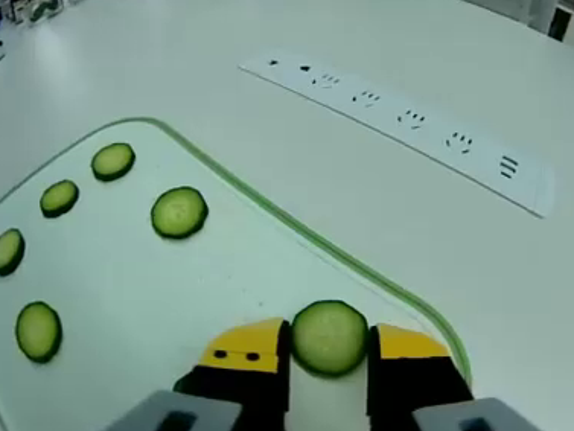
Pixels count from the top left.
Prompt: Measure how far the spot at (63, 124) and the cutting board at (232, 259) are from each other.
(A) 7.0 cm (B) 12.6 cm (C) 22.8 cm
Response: (C)

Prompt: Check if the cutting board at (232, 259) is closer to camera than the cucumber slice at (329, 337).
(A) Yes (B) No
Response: (B)

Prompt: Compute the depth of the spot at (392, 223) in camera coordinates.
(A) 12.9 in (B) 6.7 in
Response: (B)

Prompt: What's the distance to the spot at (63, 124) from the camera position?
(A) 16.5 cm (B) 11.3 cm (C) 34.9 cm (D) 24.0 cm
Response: (D)

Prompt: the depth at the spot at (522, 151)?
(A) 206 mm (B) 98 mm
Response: (A)

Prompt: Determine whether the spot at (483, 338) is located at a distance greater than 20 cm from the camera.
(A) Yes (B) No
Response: (B)

